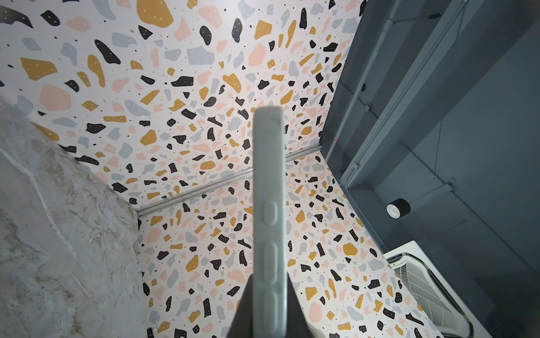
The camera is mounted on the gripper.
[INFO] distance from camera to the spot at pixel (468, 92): 190 centimeters
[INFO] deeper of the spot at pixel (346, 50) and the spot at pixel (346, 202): The spot at pixel (346, 202)
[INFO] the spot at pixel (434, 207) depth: 243 centimeters
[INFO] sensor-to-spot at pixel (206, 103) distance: 60 centimeters
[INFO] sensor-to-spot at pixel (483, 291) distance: 203 centimeters
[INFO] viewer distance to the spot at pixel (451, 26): 159 centimeters
